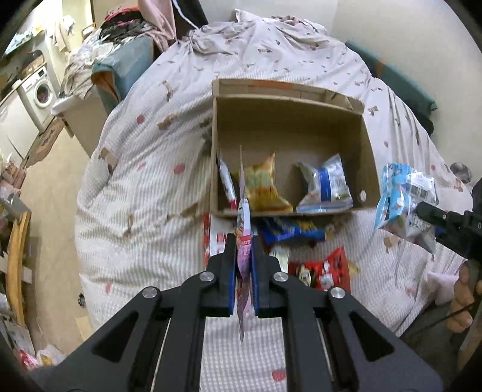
[request] Give me the depth of the blue packet located at (289, 232). In inches, please. Roughly is fine. Return JSON.
[reply] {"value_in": 10}
[request] Which is farther away in this picture, the red packet located at (326, 271) or the yellow packet located at (264, 187)? Return JSON.
[reply] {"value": "yellow packet"}
[request] please estimate depth for the thin pink snack packet located at (244, 289)
In inches, please. Roughly is fine. Return JSON.
[reply] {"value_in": 4}
[request] Does the white-red packet located at (215, 238) lie farther from the camera than the checked strawberry-print sheet located at (144, 187)? Return JSON.
[reply] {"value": false}
[request] How far from the camera would you say the spot at pixel (86, 187) is? In inches, please. Roughly is fine. Return JSON.
[reply] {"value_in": 12}
[request] Please tell me the depth of the open cardboard box located at (289, 129) as seen from the camera. In inches, please. Roughly is fine. Return JSON.
[reply] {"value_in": 14}
